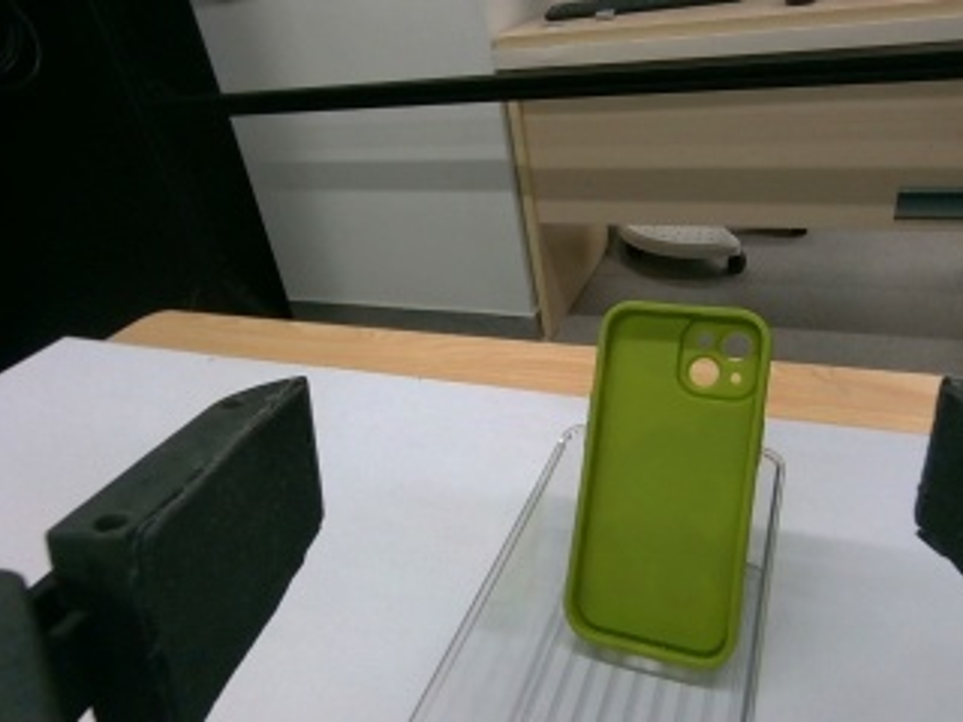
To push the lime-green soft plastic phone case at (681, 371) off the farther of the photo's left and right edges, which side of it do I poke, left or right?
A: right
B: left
A

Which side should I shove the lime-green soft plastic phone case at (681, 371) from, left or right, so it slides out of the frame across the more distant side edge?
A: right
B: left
A

